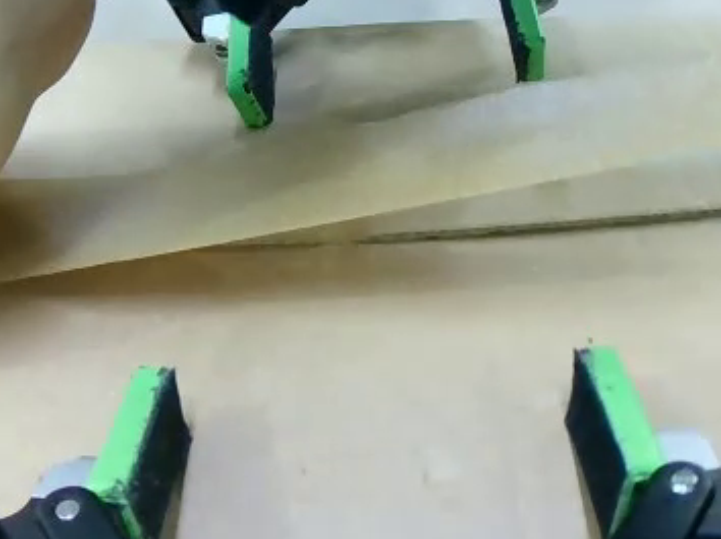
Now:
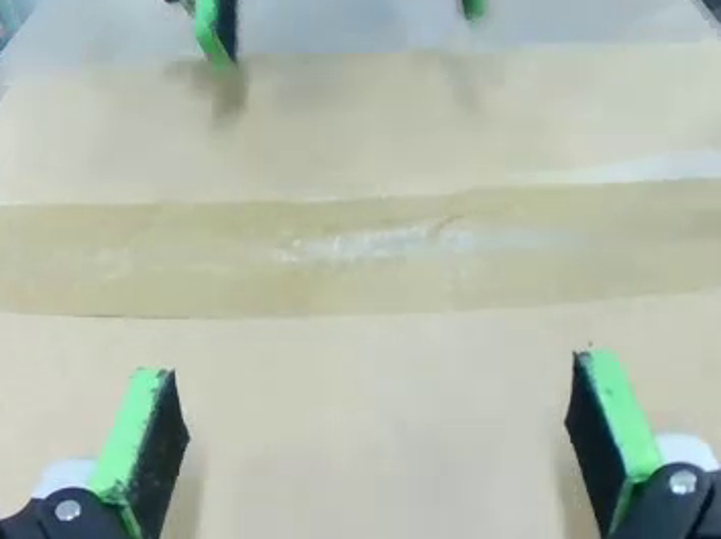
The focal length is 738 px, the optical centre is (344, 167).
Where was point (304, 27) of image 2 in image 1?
[328, 6]
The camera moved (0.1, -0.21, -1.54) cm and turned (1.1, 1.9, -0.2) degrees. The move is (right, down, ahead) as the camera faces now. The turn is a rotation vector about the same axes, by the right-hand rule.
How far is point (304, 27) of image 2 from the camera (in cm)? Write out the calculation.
Match in image 1: (328, 6)
Lens distortion: small
Without the rotation = (328, 6) rotated by (-1.1, -1.9, 0.2) degrees = (304, 20)
Disparity in y = 20 - 27 = -7 px, too small to triangulate
Depth: about 55.6 cm
